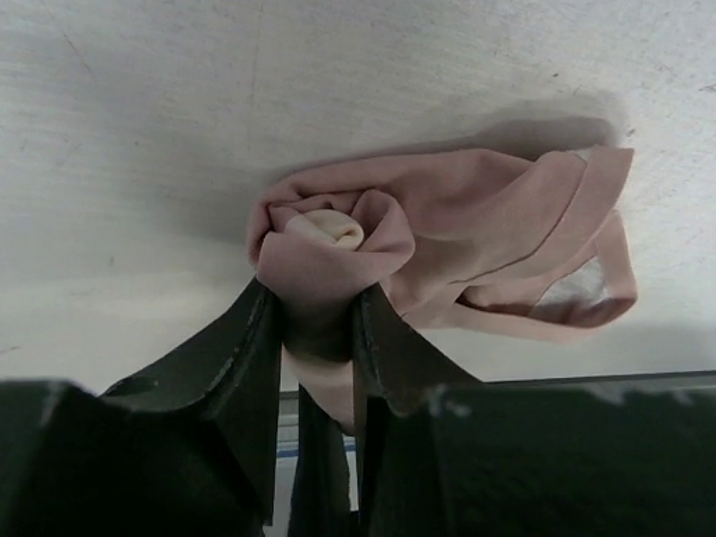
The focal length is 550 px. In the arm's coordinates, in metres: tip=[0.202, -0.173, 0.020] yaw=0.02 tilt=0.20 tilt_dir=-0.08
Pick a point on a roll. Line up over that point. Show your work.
Roll: pixel (332, 239)
Where the gripper would land: (322, 277)
Gap right in the image: about 0.003 m
Gap up in the image: about 0.024 m
Image right, in the arm's axes = (cos(yaw), sin(yaw)) = (cos(0.02), sin(0.02)) = (1.000, 0.020)
Image up, in the arm's axes = (-sin(yaw), cos(yaw)) = (-0.020, 1.000)
Move = gap right * image right + gap up * image up = 0.003 * (1.000, 0.020) + 0.024 * (-0.020, 1.000) = (0.003, 0.024) m
Target = tip + move = (0.202, -0.173) + (0.003, 0.024) = (0.205, -0.149) m
Distance to move = sqrt(0.003^2 + 0.024^2) = 0.024 m
Lined up before moving (within 0.02 m)? 0.024 >= 0.02, so no
